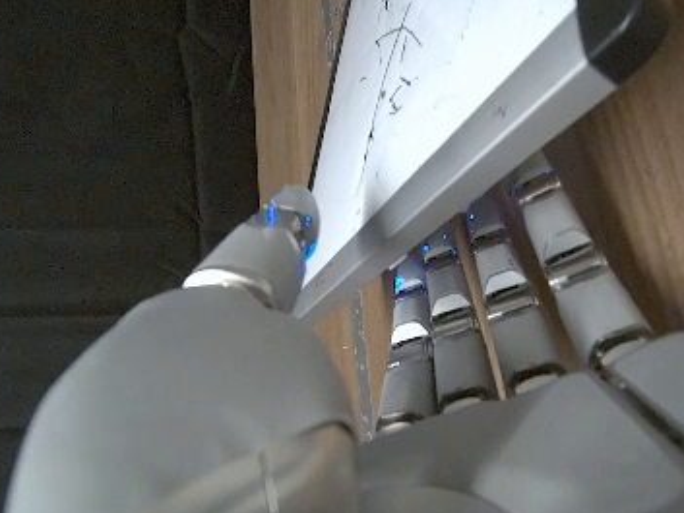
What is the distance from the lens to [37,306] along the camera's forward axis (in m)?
0.501

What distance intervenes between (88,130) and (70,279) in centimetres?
18.0

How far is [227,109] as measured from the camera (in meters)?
0.685

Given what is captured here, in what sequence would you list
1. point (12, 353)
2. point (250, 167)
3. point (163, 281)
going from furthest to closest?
point (250, 167) > point (163, 281) > point (12, 353)

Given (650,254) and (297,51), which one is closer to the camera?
(650,254)

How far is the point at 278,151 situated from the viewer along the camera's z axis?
579mm

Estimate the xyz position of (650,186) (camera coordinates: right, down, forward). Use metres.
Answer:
(0.117, -0.024, 0.152)

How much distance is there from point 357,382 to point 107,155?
43.8 centimetres

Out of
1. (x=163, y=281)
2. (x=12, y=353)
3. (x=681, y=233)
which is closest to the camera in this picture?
(x=681, y=233)

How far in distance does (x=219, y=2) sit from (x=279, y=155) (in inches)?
12.96

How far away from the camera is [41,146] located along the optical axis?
0.564 meters

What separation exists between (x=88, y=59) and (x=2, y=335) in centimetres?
34.0

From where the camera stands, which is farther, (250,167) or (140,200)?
(250,167)

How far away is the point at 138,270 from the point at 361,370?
338 millimetres

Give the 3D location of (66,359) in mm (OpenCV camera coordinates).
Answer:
(-287, 103, 492)

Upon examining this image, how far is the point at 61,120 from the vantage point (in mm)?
583

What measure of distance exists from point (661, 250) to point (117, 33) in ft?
2.333

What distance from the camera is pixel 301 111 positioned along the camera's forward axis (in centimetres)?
50.6

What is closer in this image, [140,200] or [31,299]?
[31,299]

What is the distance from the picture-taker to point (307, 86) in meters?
0.493

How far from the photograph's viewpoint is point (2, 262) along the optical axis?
1.655ft

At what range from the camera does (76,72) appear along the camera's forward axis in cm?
61.4

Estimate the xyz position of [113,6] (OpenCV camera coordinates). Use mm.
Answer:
(-306, -311, 668)
